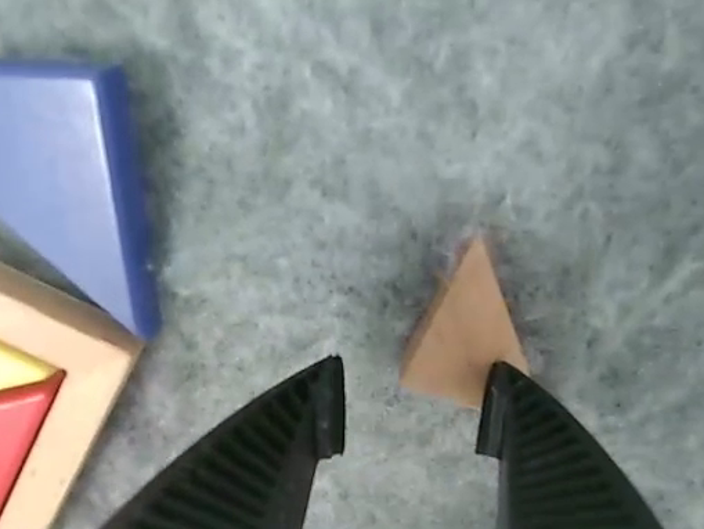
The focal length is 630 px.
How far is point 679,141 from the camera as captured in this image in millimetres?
106

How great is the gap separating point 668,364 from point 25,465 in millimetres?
130

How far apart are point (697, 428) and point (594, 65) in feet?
0.256

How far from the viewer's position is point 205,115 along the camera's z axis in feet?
0.355

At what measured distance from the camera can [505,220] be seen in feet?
0.370

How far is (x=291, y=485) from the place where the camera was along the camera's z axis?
0.097 metres

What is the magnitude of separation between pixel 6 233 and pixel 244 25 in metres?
0.059

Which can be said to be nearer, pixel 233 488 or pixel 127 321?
pixel 233 488

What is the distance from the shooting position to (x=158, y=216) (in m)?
0.116

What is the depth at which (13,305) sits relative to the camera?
11.4cm

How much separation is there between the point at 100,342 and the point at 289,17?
0.067m

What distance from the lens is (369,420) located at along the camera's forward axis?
0.432ft

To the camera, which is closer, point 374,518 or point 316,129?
point 316,129

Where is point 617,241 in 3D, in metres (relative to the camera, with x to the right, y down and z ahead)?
(0.048, -0.004, 0.113)

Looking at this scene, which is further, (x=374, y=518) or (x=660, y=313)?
(x=374, y=518)

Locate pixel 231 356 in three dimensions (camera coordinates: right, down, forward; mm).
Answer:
(-24, 19, 127)

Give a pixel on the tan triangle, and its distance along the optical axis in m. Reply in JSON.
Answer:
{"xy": [462, 330], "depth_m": 0.117}

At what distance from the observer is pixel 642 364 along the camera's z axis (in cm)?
12.3
